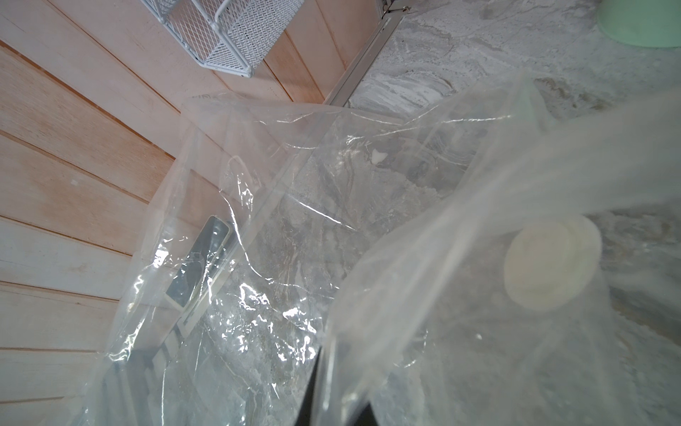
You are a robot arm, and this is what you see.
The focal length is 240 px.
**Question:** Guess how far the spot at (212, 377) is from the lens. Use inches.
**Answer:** 10.4 inches.

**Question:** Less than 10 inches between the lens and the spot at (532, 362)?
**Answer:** Yes

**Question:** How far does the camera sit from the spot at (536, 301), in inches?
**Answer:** It's roughly 6.2 inches from the lens.

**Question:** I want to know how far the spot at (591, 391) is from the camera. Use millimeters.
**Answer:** 134 millimeters from the camera.

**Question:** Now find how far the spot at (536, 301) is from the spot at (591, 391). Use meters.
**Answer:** About 0.048 meters, straight-line.

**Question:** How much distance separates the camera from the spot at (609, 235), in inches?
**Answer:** Estimated at 6.1 inches.

